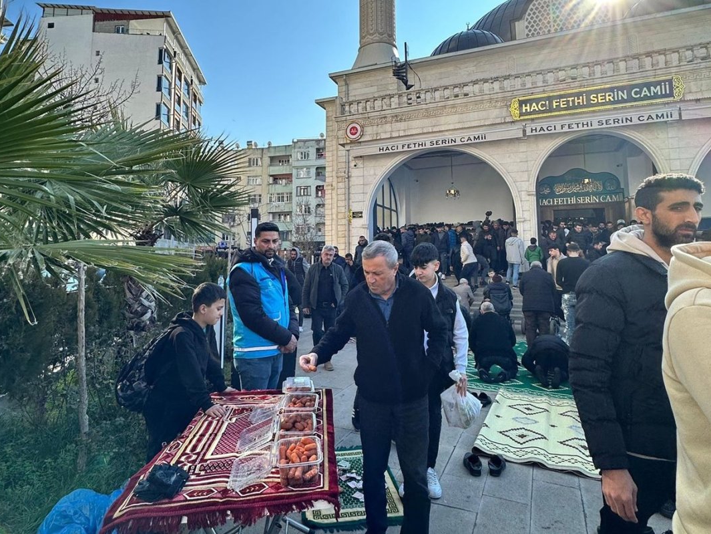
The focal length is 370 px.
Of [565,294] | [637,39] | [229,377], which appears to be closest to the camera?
[229,377]

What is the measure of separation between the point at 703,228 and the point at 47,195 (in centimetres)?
1983

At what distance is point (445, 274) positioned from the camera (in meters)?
14.7

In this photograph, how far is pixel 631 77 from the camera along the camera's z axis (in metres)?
12.4

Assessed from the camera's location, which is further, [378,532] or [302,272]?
[302,272]

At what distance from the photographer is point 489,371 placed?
19.6 feet

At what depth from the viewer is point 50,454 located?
332 cm

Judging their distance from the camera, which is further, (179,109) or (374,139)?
(179,109)

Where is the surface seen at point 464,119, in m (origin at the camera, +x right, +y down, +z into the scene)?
(4.32, -5.81, 14.42)

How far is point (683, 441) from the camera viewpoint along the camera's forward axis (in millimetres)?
1046

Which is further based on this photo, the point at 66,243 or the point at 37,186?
the point at 66,243

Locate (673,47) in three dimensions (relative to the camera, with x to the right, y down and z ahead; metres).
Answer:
(11.15, -7.68, 12.66)

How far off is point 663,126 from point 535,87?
4406 mm

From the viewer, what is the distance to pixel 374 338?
2371mm

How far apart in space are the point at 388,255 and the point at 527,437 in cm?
293

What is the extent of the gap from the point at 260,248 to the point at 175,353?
1.39m

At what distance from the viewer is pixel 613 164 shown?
16.9 metres

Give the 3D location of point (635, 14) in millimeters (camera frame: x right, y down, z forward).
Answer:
(11626, -10451, 14979)

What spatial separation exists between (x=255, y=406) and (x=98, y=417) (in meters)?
2.41

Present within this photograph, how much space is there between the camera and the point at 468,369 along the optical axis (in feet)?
21.6

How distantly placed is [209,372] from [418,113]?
14586mm

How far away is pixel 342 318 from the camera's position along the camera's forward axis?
2.57 m

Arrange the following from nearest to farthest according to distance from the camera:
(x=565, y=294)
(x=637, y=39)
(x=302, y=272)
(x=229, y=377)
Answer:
(x=229, y=377) → (x=565, y=294) → (x=302, y=272) → (x=637, y=39)
